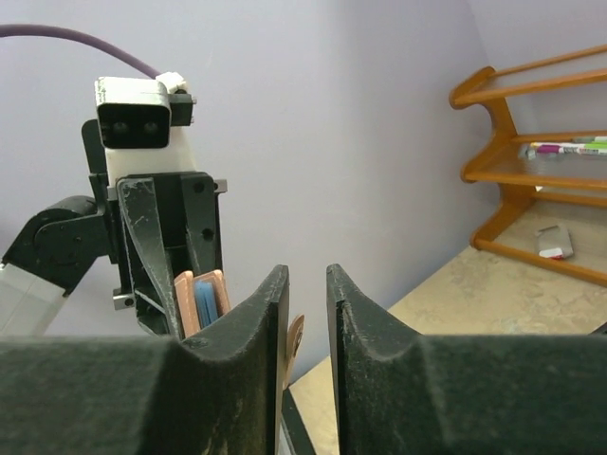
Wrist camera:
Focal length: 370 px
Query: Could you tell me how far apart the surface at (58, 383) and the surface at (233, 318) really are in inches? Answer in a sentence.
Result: That's roughly 2.4 inches.
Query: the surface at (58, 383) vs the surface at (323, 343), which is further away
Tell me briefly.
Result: the surface at (323, 343)
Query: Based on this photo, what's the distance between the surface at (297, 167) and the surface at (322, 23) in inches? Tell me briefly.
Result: Roughly 9.6 inches in a straight line.
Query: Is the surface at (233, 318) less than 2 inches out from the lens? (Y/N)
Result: N.
